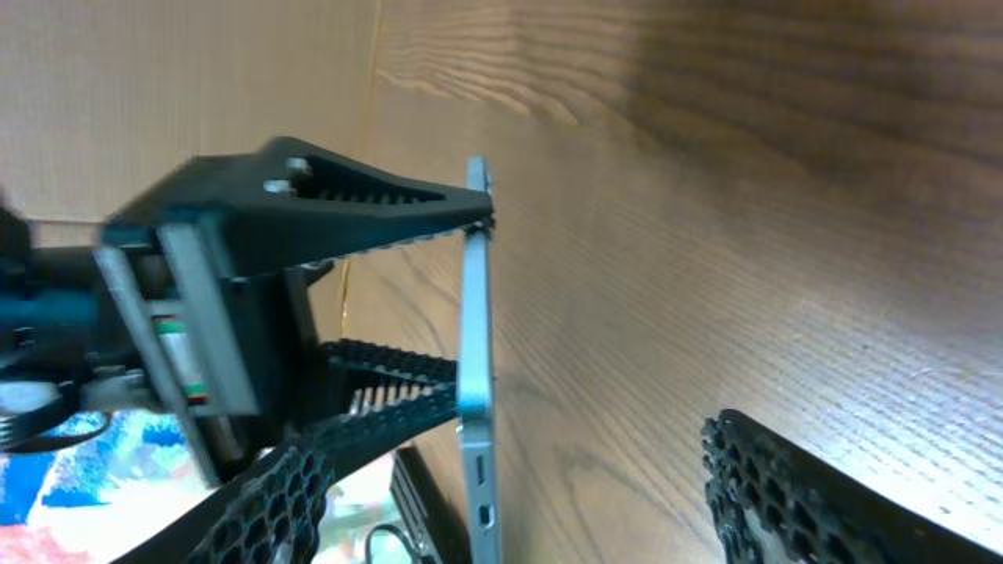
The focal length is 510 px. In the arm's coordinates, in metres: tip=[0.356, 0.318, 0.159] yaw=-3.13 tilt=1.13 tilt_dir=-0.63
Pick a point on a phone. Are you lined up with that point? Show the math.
Phone: at (474, 315)
Going straight down, the gripper lands at: (903, 414)
Error right in the image ~ -0.026 m
Error up in the image ~ 0.030 m
Image right, in the arm's axes = (cos(yaw), sin(yaw)) = (cos(-3.13), sin(-3.13)) = (-1.000, -0.012)
Image up, in the arm's axes = (-sin(yaw), cos(yaw)) = (0.012, -1.000)
Move = error right * image right + error up * image up = -0.026 * (-1.000, -0.012) + 0.030 * (0.012, -1.000) = (0.026, -0.030) m
New position = tip + move = (0.356, 0.318) + (0.026, -0.030) = (0.382, 0.288) m
Distance to move = sqrt(0.026**2 + (-0.030)**2) = 0.040 m
Lined up (within 0.02 m)? 0.040 >= 0.02, so no
